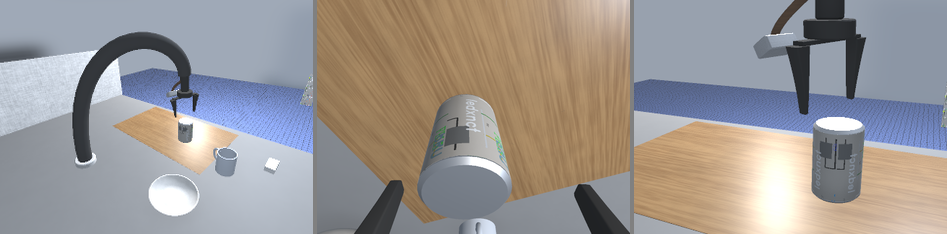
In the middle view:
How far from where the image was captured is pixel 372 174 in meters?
0.283

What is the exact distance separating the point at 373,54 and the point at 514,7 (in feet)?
0.484

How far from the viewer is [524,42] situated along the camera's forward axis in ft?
0.619

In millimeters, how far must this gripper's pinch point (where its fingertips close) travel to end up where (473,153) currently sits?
26

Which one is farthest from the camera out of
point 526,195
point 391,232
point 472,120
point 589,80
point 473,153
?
point 391,232

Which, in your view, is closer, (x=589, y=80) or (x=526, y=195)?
(x=589, y=80)

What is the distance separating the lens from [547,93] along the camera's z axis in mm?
220

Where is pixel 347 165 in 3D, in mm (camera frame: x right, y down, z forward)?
(-185, 72, 272)

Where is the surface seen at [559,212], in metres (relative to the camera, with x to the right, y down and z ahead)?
(0.165, 0.185, 0.354)

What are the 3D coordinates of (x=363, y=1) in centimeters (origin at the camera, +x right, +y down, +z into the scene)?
(-9.9, -10.5, 16.5)

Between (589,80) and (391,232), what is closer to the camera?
(589,80)

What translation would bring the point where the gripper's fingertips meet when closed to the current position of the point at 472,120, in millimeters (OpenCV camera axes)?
(-11, -39, 55)

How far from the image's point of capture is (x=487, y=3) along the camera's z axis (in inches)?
6.67

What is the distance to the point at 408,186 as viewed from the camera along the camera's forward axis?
299mm

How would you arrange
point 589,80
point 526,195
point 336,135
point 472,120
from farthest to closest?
point 526,195, point 336,135, point 589,80, point 472,120

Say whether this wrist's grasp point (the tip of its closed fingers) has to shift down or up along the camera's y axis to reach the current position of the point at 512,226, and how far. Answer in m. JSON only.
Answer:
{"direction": "down", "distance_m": 0.182}

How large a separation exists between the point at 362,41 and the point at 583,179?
364 millimetres

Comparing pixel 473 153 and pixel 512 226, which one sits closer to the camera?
pixel 473 153

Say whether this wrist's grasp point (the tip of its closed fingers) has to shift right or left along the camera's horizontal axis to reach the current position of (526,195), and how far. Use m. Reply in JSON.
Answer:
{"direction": "right", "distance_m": 0.084}

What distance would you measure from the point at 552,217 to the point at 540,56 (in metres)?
0.323

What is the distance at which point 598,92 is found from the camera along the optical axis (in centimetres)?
22.1

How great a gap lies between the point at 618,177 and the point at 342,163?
0.435 m

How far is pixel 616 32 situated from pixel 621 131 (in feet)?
0.454

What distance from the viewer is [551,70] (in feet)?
0.672

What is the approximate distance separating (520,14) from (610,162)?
10.27 inches

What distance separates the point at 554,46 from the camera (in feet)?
0.628

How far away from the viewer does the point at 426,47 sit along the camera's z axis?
188 mm
